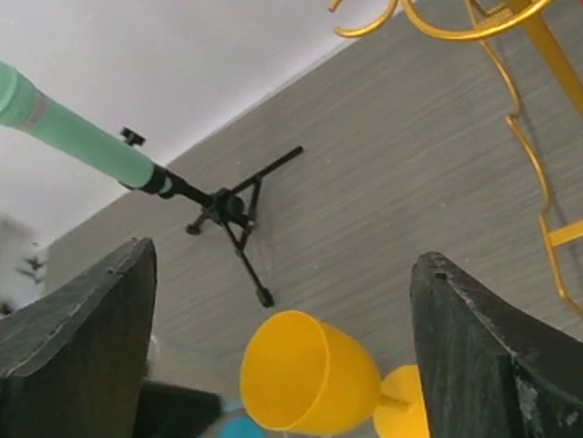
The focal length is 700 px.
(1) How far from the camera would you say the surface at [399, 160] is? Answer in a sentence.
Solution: The surface at [399, 160] sits 718 mm from the camera.
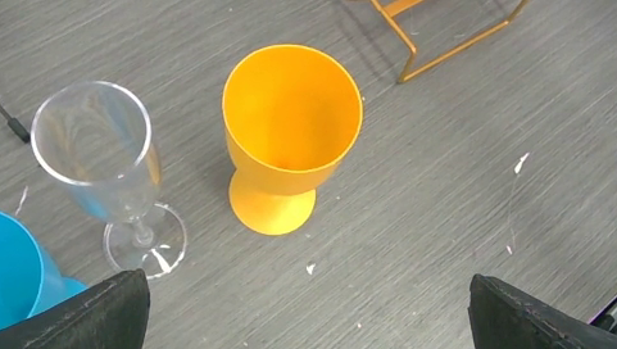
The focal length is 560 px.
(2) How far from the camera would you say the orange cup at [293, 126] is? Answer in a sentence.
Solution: The orange cup at [293, 126] sits 404 mm from the camera.
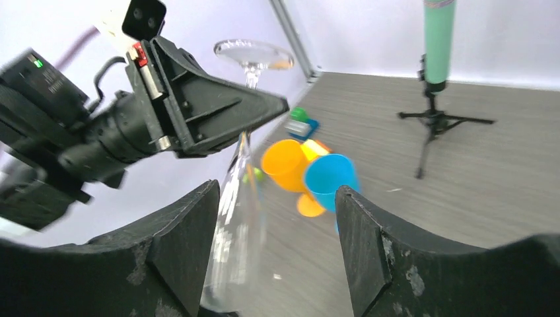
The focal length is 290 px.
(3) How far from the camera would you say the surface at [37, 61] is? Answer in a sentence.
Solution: The surface at [37, 61] sits 216 mm from the camera.
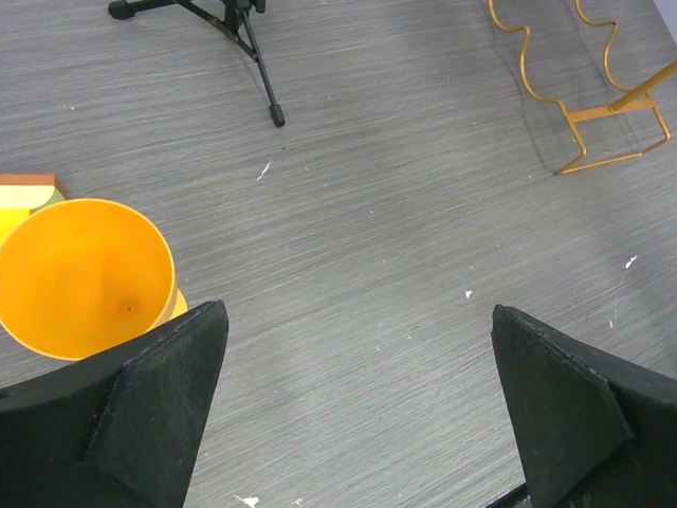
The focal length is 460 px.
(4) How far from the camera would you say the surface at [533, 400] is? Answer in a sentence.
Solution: The surface at [533, 400] sits 109 mm from the camera.
